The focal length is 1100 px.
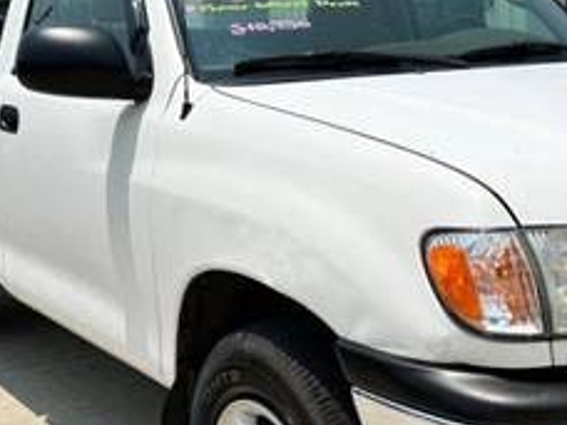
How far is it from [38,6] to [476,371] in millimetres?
2537

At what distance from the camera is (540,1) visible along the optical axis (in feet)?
12.6

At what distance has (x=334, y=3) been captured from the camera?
3.29 m

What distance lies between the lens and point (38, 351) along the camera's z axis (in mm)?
5339

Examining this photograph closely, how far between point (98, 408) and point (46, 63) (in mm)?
1865

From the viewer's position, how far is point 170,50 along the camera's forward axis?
3.04m

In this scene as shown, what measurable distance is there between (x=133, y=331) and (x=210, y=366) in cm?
57

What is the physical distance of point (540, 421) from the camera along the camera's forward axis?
1970 millimetres

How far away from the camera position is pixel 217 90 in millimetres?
2840

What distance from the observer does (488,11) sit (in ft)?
11.8

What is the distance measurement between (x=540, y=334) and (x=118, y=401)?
2.85 m

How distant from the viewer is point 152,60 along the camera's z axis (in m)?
3.09

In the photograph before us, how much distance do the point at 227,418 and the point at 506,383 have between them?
2.85ft

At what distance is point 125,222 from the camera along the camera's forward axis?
10.3 feet

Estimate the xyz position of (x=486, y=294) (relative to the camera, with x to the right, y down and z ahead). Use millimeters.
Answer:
(382, 155, 2047)

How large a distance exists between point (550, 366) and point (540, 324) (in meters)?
0.08

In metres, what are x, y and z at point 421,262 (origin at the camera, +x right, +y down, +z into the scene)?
(0.27, 0.10, 2.10)

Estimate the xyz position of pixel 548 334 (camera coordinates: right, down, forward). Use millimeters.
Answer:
(497, 229, 2025)
